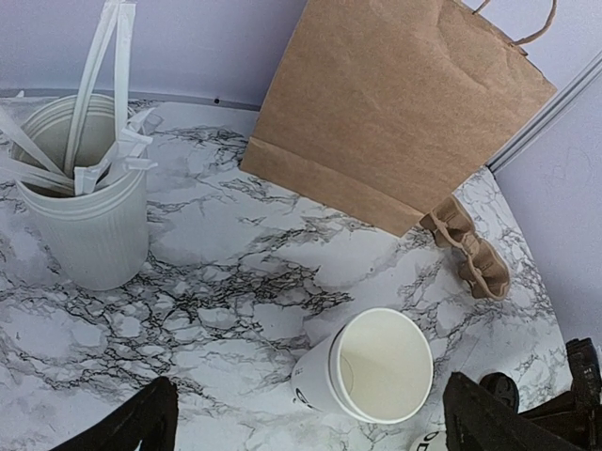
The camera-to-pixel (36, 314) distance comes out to 22.6 cm.
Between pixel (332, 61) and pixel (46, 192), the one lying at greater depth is pixel (332, 61).
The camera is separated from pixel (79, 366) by 22.4 cm.
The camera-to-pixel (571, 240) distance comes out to 59.1 cm.
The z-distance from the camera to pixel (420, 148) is 32.9 cm.
